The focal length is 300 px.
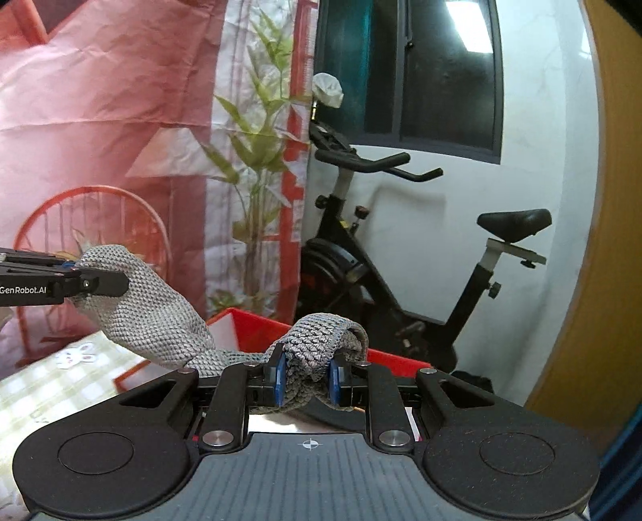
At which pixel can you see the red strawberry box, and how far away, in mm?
(257,333), 441 mm

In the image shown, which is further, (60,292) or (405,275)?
(405,275)

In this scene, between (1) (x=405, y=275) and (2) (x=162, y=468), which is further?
(1) (x=405, y=275)

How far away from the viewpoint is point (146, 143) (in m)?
0.558

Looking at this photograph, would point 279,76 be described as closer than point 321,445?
No

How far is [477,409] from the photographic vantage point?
2.41 inches

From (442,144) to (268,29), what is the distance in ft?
2.888

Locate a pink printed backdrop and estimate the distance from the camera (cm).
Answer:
(100, 120), 45.2 cm

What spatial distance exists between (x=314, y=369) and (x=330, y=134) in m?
1.134

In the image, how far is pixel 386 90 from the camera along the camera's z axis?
1268mm

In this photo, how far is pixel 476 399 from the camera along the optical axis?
0.068 metres

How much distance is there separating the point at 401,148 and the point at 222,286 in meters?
0.977

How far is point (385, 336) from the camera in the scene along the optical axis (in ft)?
3.647

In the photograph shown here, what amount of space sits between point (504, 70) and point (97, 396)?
5.205ft

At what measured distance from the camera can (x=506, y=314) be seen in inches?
40.09

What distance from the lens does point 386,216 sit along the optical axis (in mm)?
1268

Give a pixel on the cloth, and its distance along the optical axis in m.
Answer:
(160, 321), 0.205 m

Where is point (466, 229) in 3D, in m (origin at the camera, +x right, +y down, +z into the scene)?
(0.636, -0.204, 1.064)

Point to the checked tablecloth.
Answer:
(52, 393)

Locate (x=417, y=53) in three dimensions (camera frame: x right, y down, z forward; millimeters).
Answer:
(543, -1120, 1081)

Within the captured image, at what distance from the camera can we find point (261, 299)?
1.020 metres
